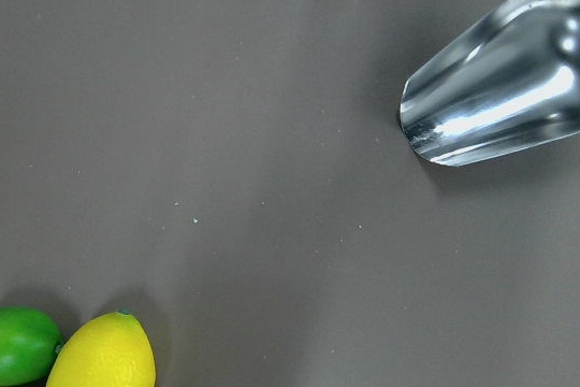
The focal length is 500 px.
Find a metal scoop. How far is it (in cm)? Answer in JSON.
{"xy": [497, 94], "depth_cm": 32.8}
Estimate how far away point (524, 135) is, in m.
0.323
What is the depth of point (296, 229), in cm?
35.3
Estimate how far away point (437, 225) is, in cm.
33.9
